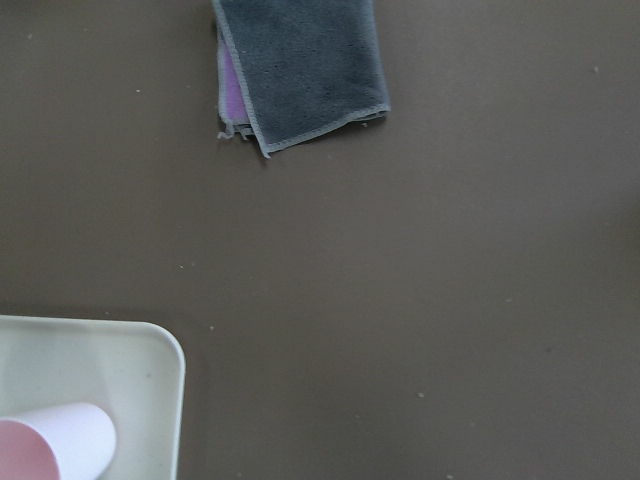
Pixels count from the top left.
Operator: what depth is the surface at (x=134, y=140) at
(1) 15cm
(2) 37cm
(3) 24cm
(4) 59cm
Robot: 2
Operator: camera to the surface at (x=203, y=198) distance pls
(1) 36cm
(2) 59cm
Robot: 1
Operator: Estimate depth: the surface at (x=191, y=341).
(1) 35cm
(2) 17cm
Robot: 1
